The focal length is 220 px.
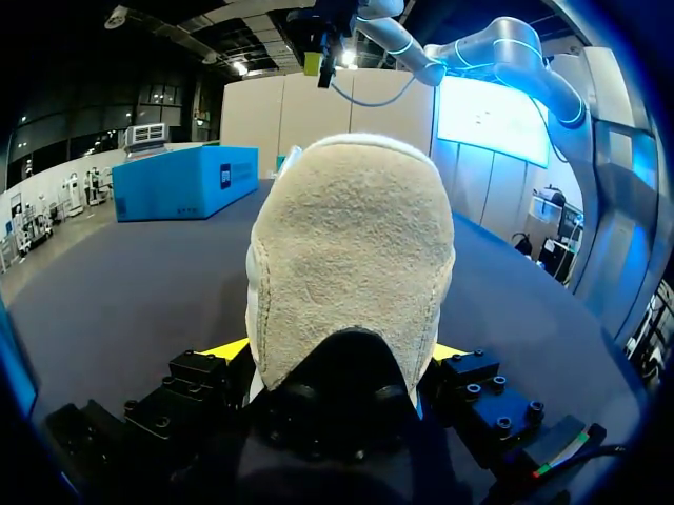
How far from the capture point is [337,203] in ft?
0.198

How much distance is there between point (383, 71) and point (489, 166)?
151.5cm

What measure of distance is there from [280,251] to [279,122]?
2.602m

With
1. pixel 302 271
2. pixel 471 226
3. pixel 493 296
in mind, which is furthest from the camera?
pixel 471 226

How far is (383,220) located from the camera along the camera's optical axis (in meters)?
0.061

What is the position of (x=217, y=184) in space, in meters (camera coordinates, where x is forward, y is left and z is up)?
(0.400, 0.245, 0.152)

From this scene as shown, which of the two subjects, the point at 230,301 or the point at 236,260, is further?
the point at 236,260

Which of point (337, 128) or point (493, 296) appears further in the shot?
point (337, 128)

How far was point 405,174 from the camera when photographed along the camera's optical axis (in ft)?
0.189

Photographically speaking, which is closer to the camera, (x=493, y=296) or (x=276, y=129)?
(x=493, y=296)

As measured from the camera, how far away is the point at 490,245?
36.6 centimetres

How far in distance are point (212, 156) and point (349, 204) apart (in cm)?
42.1

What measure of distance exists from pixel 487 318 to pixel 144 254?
1.386 ft

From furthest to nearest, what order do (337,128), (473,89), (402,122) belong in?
(337,128) → (402,122) → (473,89)

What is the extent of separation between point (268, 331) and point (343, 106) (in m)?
2.399

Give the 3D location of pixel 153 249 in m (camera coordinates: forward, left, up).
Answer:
(0.244, 0.264, 0.011)

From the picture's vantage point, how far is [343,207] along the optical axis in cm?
6.1

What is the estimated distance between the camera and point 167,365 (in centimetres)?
10.2

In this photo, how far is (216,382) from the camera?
63mm

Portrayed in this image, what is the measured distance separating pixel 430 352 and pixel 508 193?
2.888 m

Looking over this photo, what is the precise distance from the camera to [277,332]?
0.065m

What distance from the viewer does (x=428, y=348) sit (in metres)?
0.070

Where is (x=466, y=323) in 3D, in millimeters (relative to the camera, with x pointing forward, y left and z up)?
(165, -115, -58)
